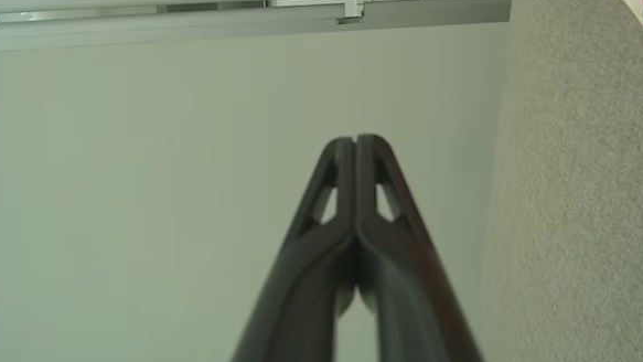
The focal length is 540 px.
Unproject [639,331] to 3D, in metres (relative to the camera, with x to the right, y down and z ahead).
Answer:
(0.134, 0.063, 0.233)

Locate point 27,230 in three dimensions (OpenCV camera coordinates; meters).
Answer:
(-0.422, 0.069, 0.809)

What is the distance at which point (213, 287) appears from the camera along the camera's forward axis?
86.8 centimetres

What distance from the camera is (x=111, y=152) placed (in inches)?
29.47

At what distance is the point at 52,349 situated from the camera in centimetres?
93.5

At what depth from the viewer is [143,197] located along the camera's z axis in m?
0.78

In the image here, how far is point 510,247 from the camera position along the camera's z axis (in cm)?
39.1

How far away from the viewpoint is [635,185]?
222mm

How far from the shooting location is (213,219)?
80.4 cm

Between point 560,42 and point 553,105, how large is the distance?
0.115 ft

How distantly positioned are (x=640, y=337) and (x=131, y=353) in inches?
33.86

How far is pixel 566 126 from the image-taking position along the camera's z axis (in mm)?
281

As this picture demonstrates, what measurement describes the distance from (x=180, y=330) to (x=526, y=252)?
68.7 centimetres

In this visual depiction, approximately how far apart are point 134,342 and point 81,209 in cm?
25.8

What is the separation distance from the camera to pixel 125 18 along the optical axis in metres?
0.65

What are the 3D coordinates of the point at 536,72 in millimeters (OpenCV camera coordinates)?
(130, -65, 317)

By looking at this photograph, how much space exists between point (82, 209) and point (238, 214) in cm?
22.2
